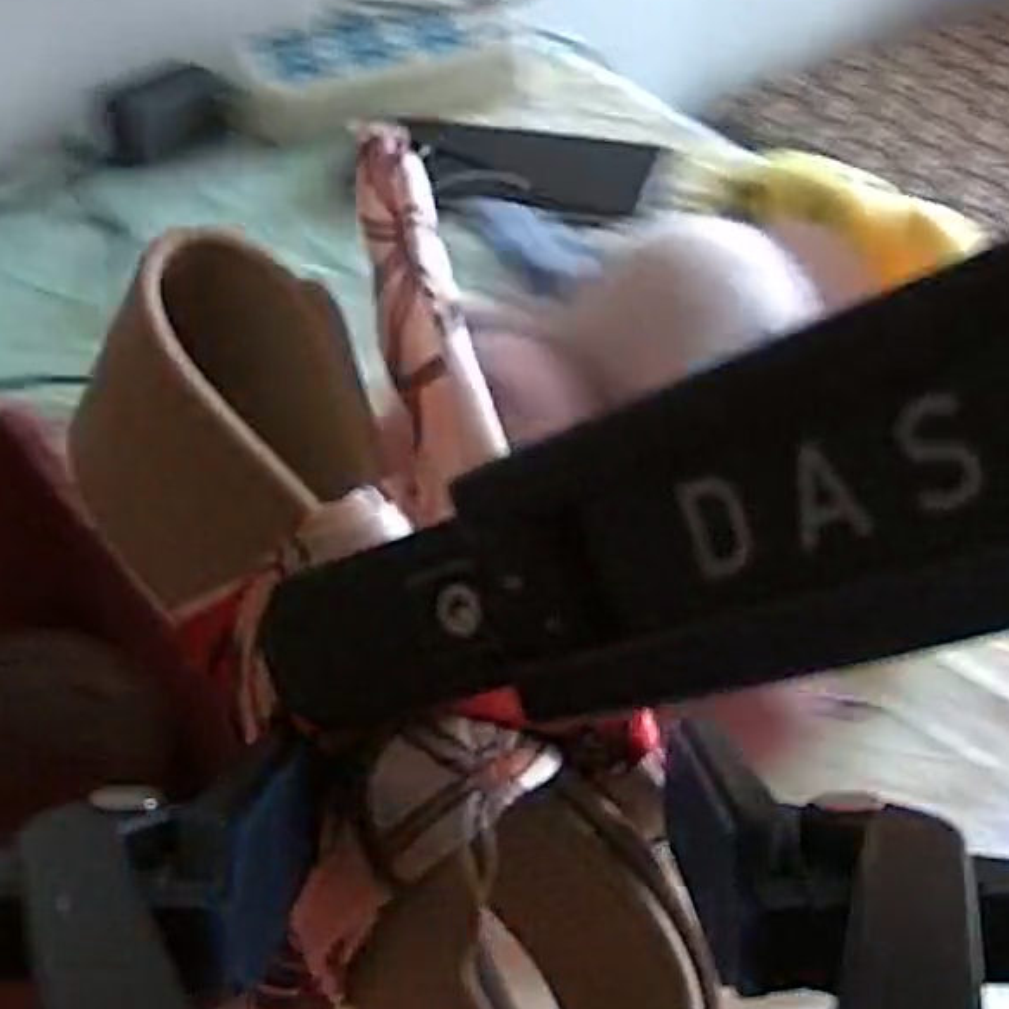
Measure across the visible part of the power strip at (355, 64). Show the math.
Physical size ≈ 16.3 cm
Edge pixels: (233, 89), (513, 34)
Apparent size = √((513 − 233)² + (89 − 34)²) = 285 px
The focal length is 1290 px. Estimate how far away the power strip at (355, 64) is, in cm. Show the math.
Depth = focal length × physical size ÷ apparent size = 1290 × 16.3 ÷ 285 = 73.8 cm
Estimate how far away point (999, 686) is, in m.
0.40
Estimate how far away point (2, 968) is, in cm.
9.0
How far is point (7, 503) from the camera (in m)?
0.34
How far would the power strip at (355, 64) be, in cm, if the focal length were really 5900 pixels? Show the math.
Depth = focal length × physical size ÷ apparent size = 5900 × 16.3 ÷ 285 = 337.4 cm
